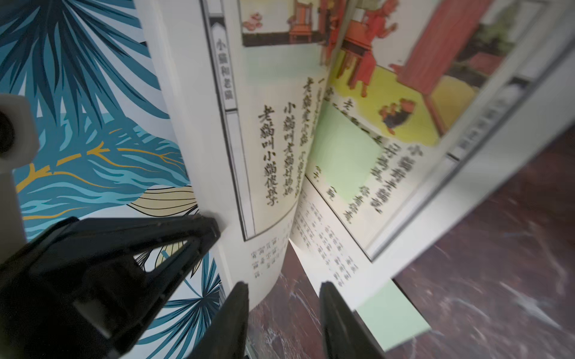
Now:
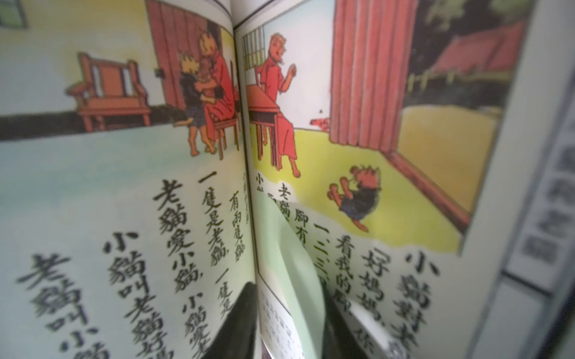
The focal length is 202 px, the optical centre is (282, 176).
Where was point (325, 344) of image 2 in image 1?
on the gripper
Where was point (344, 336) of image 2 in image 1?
on the gripper
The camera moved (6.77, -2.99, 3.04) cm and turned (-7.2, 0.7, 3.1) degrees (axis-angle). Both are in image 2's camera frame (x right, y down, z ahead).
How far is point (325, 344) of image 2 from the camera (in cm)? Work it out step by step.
Match in image 1: it moves with the camera, so can't triangulate
Depth by eye ~ 6.7 cm
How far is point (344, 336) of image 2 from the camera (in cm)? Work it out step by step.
Match in image 1: it moves with the camera, so can't triangulate
Depth by eye ~ 6.3 cm
